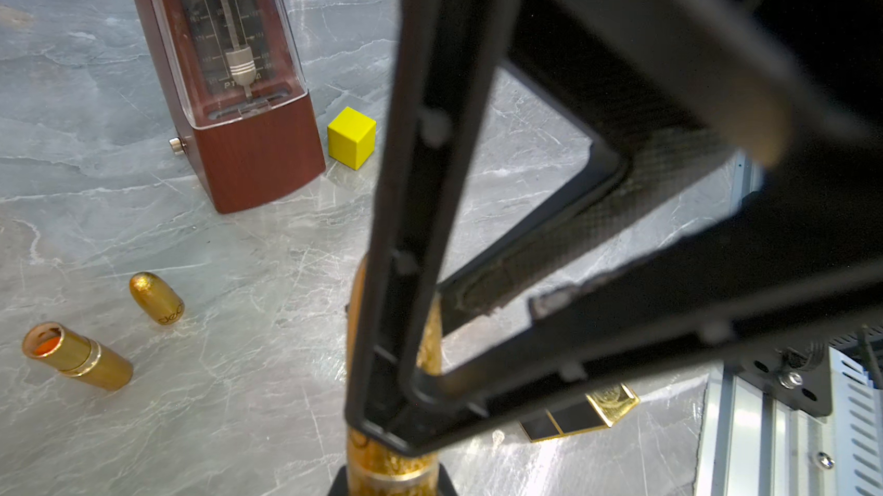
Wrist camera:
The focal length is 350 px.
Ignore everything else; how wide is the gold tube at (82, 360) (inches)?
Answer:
0.8
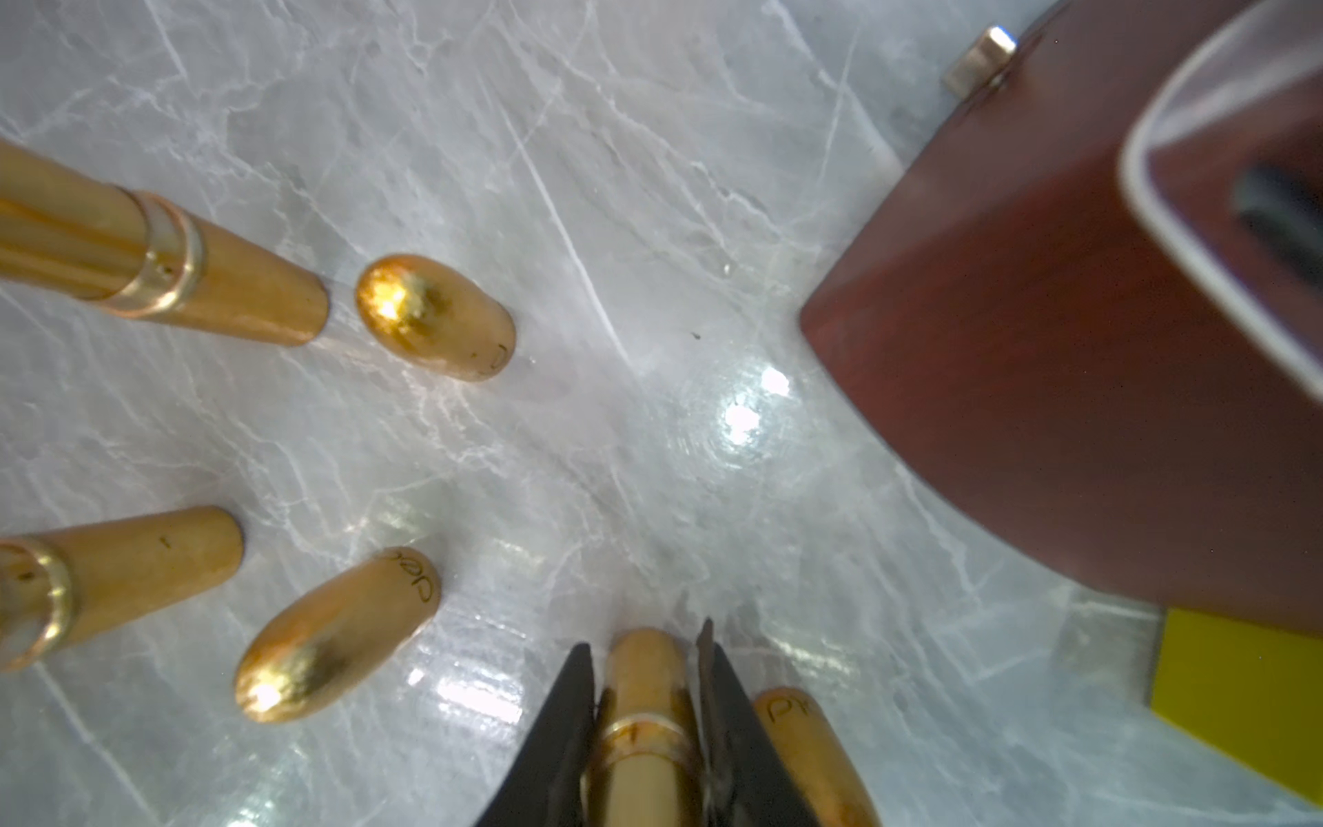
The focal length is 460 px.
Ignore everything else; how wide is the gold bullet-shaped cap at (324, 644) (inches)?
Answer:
0.7
